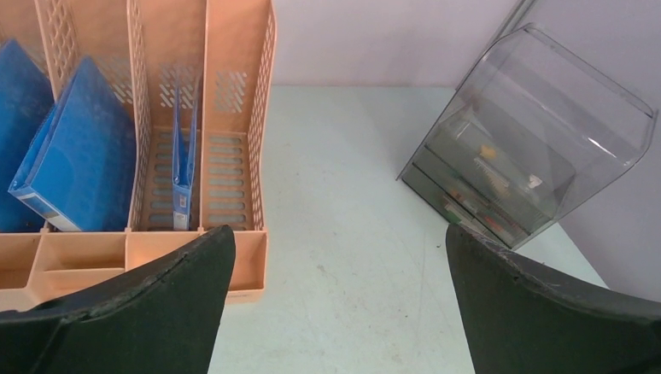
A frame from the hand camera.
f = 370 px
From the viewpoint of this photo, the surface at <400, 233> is 66.8 centimetres away.
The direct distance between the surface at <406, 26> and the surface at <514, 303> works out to 83.8 centimetres.
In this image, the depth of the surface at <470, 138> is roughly 60.5 centimetres.
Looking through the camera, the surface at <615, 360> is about 5.7 centimetres away.
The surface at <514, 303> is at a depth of 8.8 centimetres.
